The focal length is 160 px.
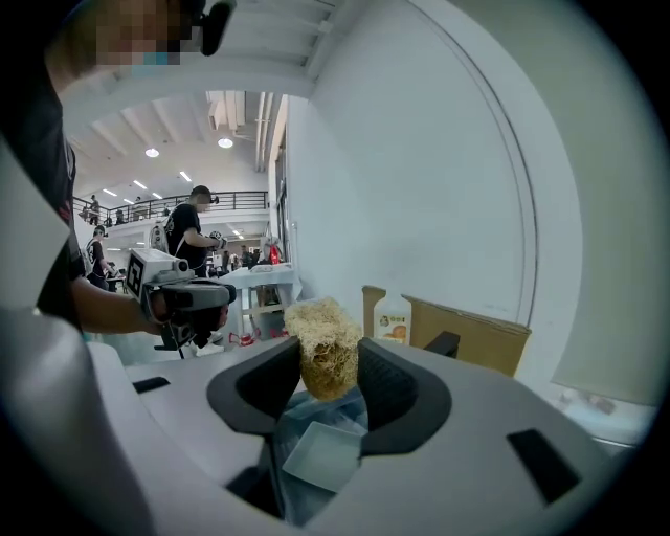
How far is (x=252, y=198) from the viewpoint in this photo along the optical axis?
20.123 feet

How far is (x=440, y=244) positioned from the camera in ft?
1.292

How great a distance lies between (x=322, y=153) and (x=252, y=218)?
631.2cm

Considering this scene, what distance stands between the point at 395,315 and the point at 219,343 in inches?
72.17

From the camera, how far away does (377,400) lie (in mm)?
77

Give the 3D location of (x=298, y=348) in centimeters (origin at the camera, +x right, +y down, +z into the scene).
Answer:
(-2.2, 5.7, 9.7)

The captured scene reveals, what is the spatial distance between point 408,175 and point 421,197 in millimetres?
98

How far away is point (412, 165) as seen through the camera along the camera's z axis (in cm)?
43.9

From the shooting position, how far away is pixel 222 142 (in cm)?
414.3

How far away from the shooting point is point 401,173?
1.595 feet

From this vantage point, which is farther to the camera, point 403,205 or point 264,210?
point 264,210

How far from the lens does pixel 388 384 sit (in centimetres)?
6.9

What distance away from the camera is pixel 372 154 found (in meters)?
0.602

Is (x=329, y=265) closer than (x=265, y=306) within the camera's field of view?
Yes

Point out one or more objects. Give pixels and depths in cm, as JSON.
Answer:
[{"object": "scrubber", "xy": [325, 344], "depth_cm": 9.7}]

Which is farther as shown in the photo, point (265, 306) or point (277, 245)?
point (277, 245)

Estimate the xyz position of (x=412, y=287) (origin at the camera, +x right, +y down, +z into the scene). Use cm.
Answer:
(26.6, 8.2, 48.3)

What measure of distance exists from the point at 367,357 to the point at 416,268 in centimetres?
45.9
